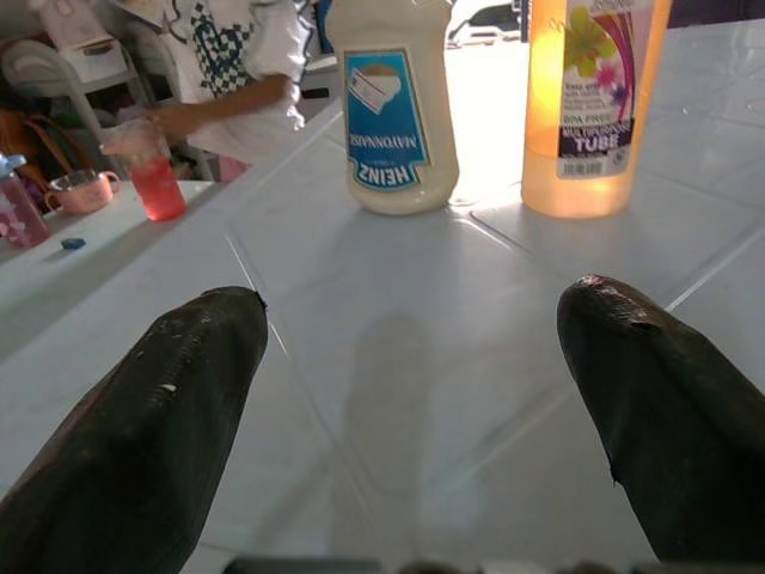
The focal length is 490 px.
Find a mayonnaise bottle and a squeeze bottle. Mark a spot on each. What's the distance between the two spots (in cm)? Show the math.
Mayonnaise bottle: pixel (393, 108), depth ~ 22.8 cm
Squeeze bottle: pixel (592, 97), depth ~ 20.0 cm
Offset in the image plane ~ 8.2 cm
Depth offset = 22.8 - 20.0 = 2.8 cm
Straight-line distance = sqrt(offset in the image plane**2 + depth offset**2) = sqrt(8.2**2 + 2.8**2) = 8.7 cm
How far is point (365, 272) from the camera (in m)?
0.217
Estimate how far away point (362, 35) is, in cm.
21.2
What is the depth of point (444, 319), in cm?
18.3
